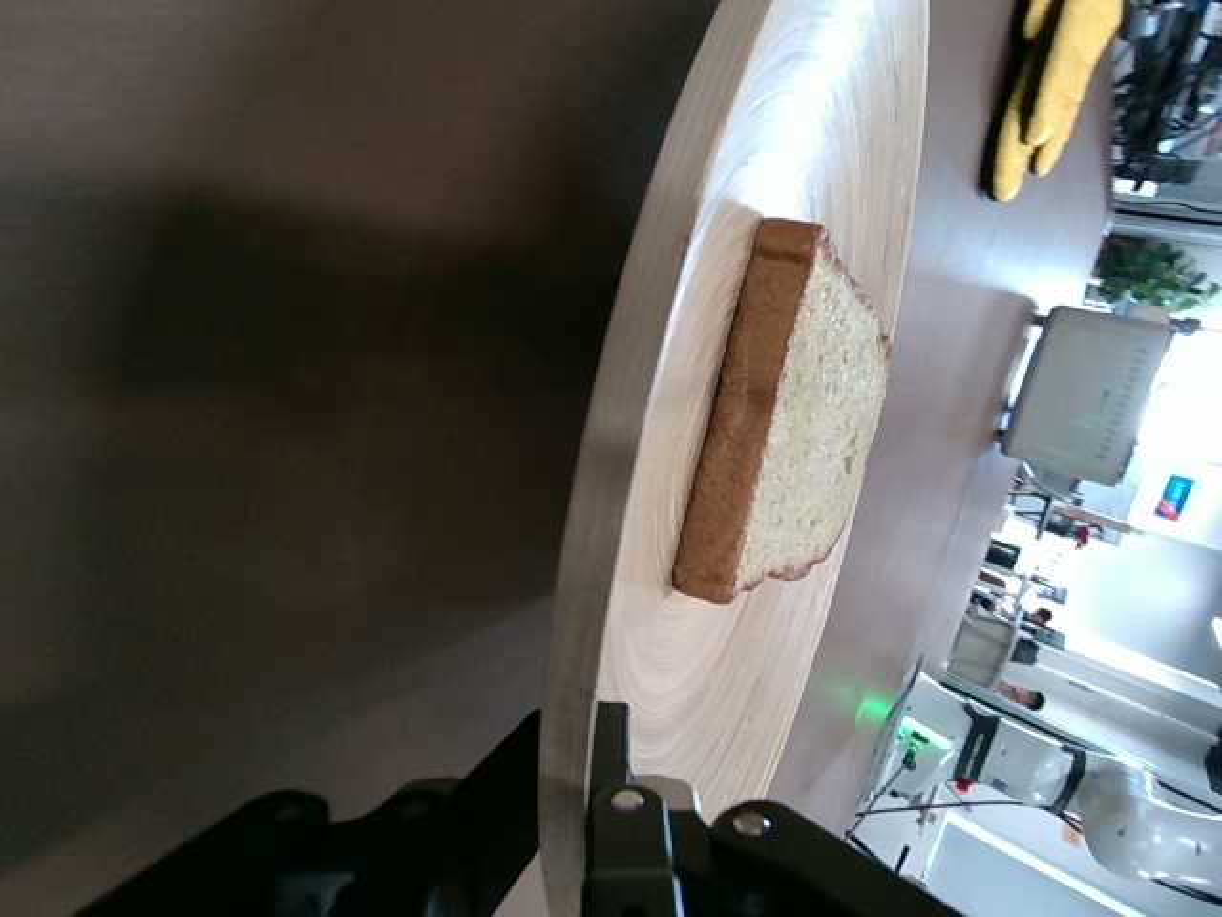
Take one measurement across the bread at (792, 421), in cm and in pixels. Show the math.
Actual size ≈ 9.6 cm
Endpoints: (751, 587), (835, 250)
Size in the image = √((835 − 751)² + (587 − 250)²) = 347 px
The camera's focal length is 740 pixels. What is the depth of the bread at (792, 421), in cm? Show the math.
Depth = focal length × actual size / size in the image = 740 × 9.6 / 347 = 20.5 cm
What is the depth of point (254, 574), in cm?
14.1
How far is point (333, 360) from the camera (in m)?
0.141
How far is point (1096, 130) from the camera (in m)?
1.021
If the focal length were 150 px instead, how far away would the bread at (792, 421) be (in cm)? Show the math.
Depth = focal length × actual size / size in the image = 150 × 9.6 / 347 = 4.1 cm
